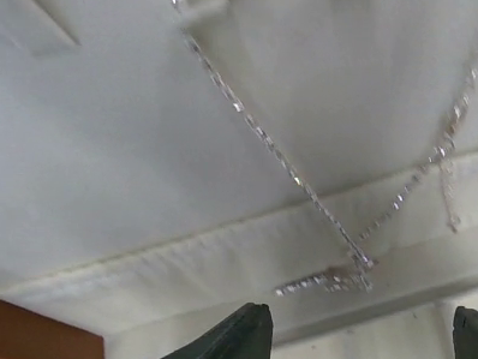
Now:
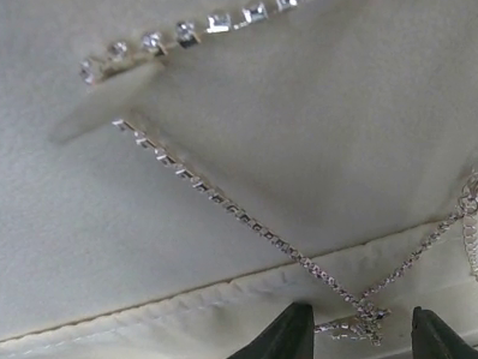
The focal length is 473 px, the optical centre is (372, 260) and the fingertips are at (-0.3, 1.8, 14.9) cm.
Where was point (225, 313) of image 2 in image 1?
[236, 258]
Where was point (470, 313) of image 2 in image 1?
[447, 261]
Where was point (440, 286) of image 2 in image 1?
[421, 236]
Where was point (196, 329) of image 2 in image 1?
[209, 273]
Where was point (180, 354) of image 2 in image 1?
[189, 307]
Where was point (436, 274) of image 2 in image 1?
[418, 220]
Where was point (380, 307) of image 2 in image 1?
[370, 256]
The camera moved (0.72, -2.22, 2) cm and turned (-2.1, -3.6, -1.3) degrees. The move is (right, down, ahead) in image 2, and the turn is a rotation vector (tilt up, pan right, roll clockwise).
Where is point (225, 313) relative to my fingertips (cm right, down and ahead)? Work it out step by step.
Same point in image 1: (236, 258)
Lens distortion: small
With the camera's turn undone = (236, 258) rotated by (2.1, 3.6, 1.3) degrees = (268, 238)
Disparity in y = 238 - 313 = -75 px
Pixels from centre = 238 - 260 = -22 px
Depth = (focal length * move down - pixels from centre * move ahead) / disparity = (473 * (-2.22) - (-22) * 2) / (-75) = (-1050.06 - (-44)) / (-75) = -1006.06 / (-75) = 13.4 cm
Right of the camera = (x - centre x) * depth / focal length = (225 - 372) * 13.4 / 473 = -4.2 cm
Down from the camera = (y - centre y) * depth / focal length = (313 - 260) * 13.4 / 473 = 1.5 cm
From the fingertips = (right, down, depth) - fingertips = (-4.2, 1.5, 13.4) - (-0.3, 1.8, 14.9) = (-3.9, -0.3, -1.5) cm
Would the fingertips close on that exact spot? maybe
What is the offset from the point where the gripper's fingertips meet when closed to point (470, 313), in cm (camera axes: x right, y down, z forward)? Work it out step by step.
Same point in image 1: (447, 261)
Lens distortion: small
With the camera's turn undone = (447, 261) rotated by (2.1, 3.6, 1.3) degrees = (478, 246)
Disparity in y = 246 - 313 = -67 px
Pixels from centre = 246 - 260 = -14 px
Depth = (focal length * move down - pixels from centre * move ahead) / disparity = (473 * (-2.22) - (-14) * 2) / (-67) = (-1050.06 - (-28)) / (-67) = -1022.06 / (-67) = 15.3 cm
Right of the camera = (x - centre x) * depth / focal length = (470 - 372) * 15.3 / 473 = 3.2 cm
Down from the camera = (y - centre y) * depth / focal length = (313 - 260) * 15.3 / 473 = 1.7 cm
From the fingertips = (right, down, depth) - fingertips = (3.2, 1.7, 15.3) - (-0.3, 1.8, 14.9) = (3.5, -0.1, 0.4) cm
Would the fingertips close on that exact spot? maybe
